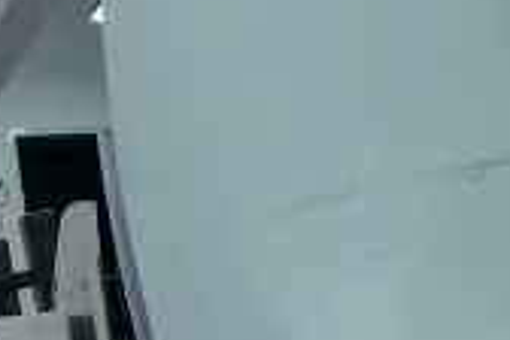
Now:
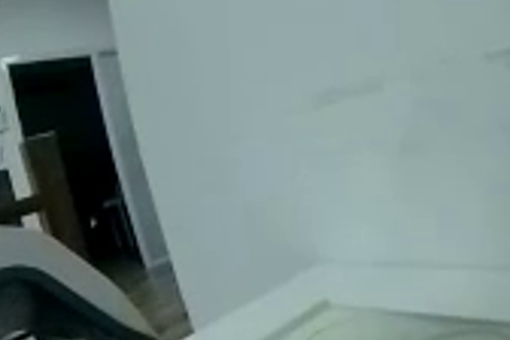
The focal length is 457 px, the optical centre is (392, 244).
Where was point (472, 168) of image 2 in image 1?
[437, 277]
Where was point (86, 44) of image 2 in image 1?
[92, 122]
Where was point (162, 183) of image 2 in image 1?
[150, 272]
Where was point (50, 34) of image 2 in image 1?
[58, 110]
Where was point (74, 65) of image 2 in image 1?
[80, 141]
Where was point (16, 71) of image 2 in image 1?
[23, 142]
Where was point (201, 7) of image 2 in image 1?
[193, 109]
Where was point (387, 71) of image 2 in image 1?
[358, 182]
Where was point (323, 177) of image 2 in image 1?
[299, 279]
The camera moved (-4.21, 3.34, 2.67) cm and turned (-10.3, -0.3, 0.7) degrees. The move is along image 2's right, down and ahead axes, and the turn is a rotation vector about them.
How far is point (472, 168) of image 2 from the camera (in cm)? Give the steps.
Match in image 1: (437, 277)
Lens distortion: small
Corrected for the turn = (437, 277) rotated by (10.3, 0.3, -0.7) degrees = (439, 194)
Shift in x = 439 - 472 = -33 px
Pixels from centre = 439 - 392 = 47 px
Depth = (focal length * move right - pixels from centre * move ahead) / shift = (457 * (-4.21) - 47 * 2.67) / (-33) = (-1923.97 - 125.49) / (-33) = -2049.46 / (-33) = 62.1 cm
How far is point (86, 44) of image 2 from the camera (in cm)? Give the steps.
Match in image 1: (92, 122)
Lens distortion: too large to triangulate
Estimated depth: about 420.7 cm
